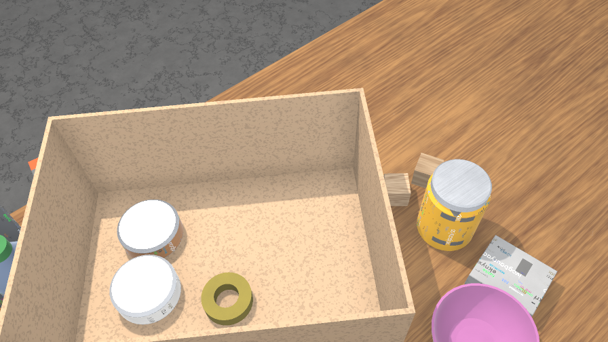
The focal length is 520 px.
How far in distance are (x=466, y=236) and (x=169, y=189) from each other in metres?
0.433

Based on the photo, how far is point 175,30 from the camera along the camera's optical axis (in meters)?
2.326

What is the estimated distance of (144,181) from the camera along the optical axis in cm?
77.7

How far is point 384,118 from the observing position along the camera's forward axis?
0.864m

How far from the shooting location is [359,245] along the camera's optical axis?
0.725 meters

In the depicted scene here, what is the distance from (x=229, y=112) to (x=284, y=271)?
8.85 inches

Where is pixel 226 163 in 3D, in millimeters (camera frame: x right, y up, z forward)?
(-113, 11, 761)

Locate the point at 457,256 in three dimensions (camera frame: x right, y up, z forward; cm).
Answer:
(21.0, -11.7, 71.5)

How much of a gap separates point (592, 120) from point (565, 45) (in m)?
0.183

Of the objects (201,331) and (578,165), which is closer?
(201,331)

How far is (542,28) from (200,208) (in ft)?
2.357

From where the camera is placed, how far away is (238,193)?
0.782 metres

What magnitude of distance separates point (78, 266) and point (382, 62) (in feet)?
1.974

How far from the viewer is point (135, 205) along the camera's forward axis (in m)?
0.732

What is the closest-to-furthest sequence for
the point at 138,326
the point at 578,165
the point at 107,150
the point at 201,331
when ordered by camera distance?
1. the point at 201,331
2. the point at 138,326
3. the point at 107,150
4. the point at 578,165

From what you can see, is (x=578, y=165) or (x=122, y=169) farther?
(x=578, y=165)

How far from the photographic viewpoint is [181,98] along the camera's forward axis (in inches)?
81.97

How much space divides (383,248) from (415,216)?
0.163 m

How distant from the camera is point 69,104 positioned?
2077mm

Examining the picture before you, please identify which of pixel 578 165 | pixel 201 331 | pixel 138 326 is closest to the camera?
pixel 201 331

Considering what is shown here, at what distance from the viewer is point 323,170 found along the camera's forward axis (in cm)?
80.1

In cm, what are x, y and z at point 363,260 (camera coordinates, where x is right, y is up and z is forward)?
(8.1, -12.3, 71.1)

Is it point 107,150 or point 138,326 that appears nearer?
point 138,326
